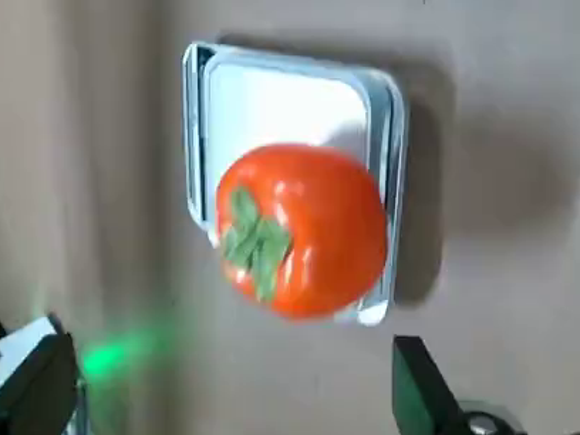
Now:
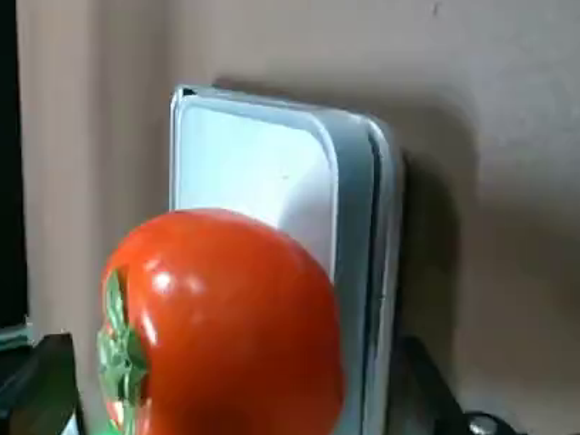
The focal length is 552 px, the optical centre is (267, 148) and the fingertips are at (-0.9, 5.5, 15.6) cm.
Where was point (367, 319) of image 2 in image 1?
[387, 205]
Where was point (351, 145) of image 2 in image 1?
[377, 93]
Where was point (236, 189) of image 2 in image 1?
[277, 125]
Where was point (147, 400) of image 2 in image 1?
[289, 256]
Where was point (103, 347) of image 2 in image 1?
[225, 240]
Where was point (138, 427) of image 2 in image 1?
[278, 275]
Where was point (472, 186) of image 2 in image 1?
[453, 115]
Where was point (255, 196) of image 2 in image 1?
[300, 129]
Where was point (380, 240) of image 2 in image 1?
[394, 155]
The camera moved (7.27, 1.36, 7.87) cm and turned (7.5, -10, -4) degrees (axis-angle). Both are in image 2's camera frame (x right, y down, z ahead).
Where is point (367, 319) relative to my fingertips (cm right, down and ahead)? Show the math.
Same point in image 1: (387, 205)
Lens distortion: small
With the camera's turn undone = (387, 205) rotated by (-7.5, 10, 4) degrees = (490, 298)
Parallax in x = 490 − 367 = 123 px
Pixels from centre = 490 − 267 = 223 px
Depth = (focal length × move right − pixels from centre × move ahead) / parallax = (552 × 7.27 − 223 × 7.87) / 123 = (4013.04 − 1755.01) / 123 = 2258.03 / 123 = 18.4 cm
Right of the camera = (x − centre x) × depth / focal length = (367 − 267) × 18.4 / 552 = 3.3 cm
Down from the camera = (y − centre y) × depth / focal length = (319 − 148) × 18.4 / 552 = 5.7 cm
Offset = (right, down, depth) − fingertips = (3.3, 5.7, 18.4) − (-0.9, 5.5, 15.6) = (4.2, 0.2, 2.8) cm
Between the fingers? no
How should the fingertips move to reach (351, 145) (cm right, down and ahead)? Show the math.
Same point in image 1: (377, 93)
Lens distortion: small
With the camera's turn undone = (377, 93) rotated by (-7.5, 10, 4) degrees = (483, 176)
Parallax in x = 483 − 351 = 132 px
Pixels from centre = 483 − 267 = 216 px
Depth = (focal length × move right − pixels from centre × move ahead) / parallax = (552 × 7.27 − 216 × 7.87) / 132 = (4013.04 − 1699.92) / 132 = 2313.12 / 132 = 17.5 cm
Right of the camera = (x − centre x) × depth / focal length = (351 − 267) × 17.5 / 552 = 2.7 cm
Down from the camera = (y − centre y) × depth / focal length = (145 − 148) × 17.5 / 552 = -0.1 cm
Offset = (right, down, depth) − fingertips = (2.7, -0.1, 17.5) − (-0.9, 5.5, 15.6) = (3.6, -5.6, 1.9) cm
Between the fingers? no
